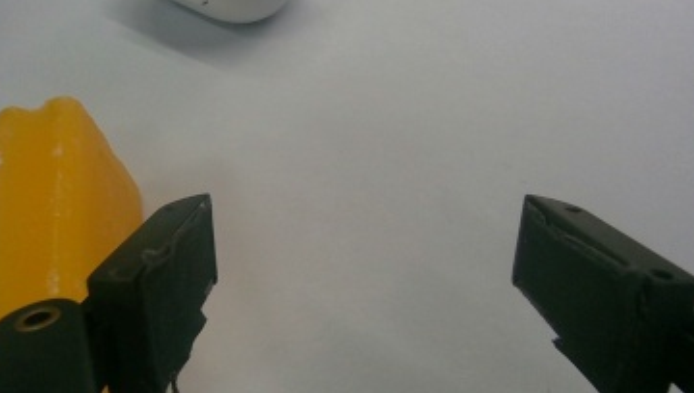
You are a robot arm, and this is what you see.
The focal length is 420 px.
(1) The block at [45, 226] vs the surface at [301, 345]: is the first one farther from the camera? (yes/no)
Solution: no
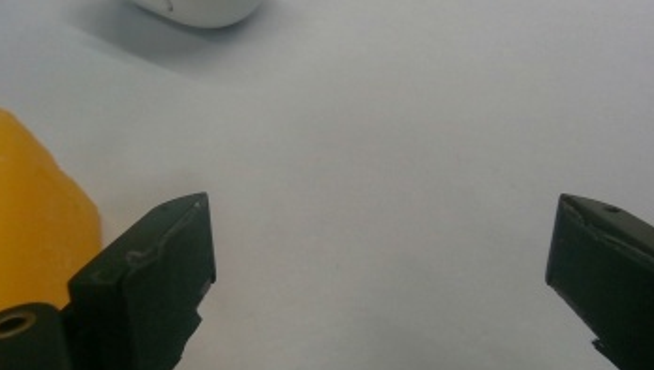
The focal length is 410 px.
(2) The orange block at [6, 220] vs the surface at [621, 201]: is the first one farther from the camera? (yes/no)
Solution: no
